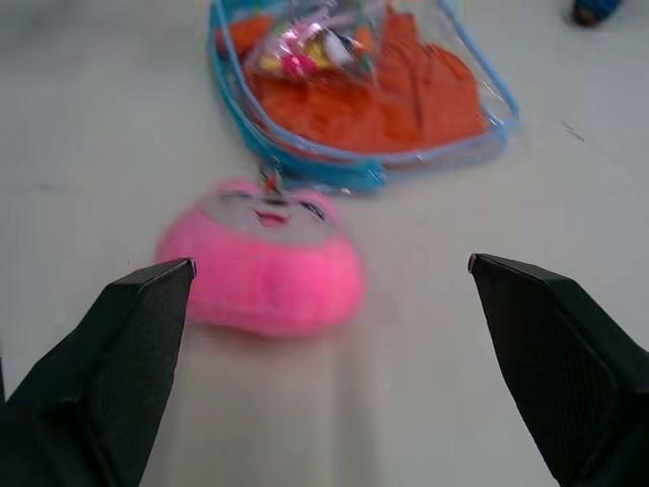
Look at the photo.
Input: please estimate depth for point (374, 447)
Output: about 6.5 in
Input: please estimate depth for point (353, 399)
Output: about 7.1 in
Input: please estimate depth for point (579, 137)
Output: about 11.9 in
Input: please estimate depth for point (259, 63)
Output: about 11.0 in
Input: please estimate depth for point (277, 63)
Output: about 10.8 in
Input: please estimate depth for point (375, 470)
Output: about 6.3 in
